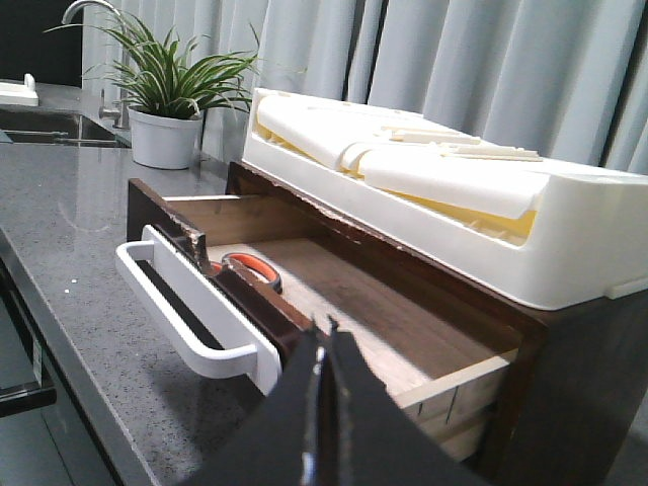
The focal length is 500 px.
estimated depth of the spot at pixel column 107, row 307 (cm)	54.7
